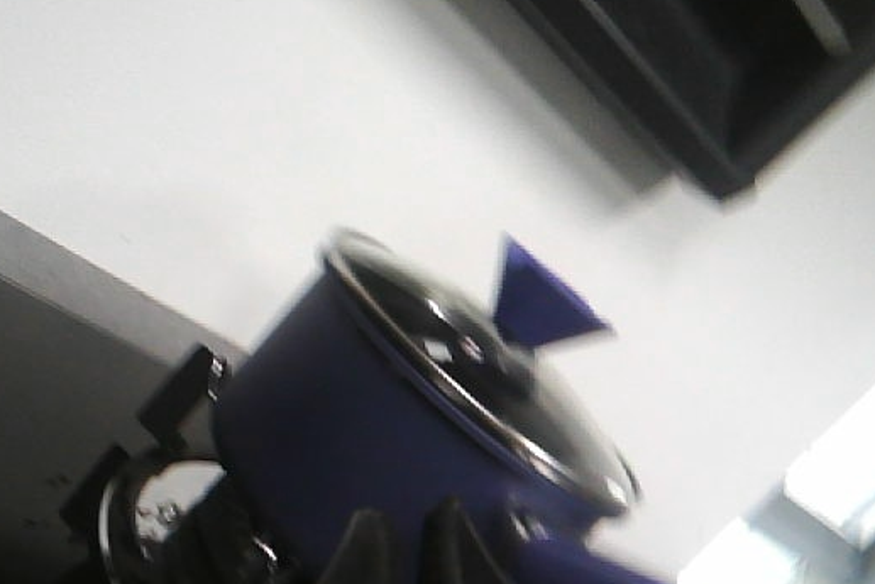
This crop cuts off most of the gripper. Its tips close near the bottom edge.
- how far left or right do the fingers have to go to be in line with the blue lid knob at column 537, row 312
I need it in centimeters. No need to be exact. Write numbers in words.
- Right by five centimetres
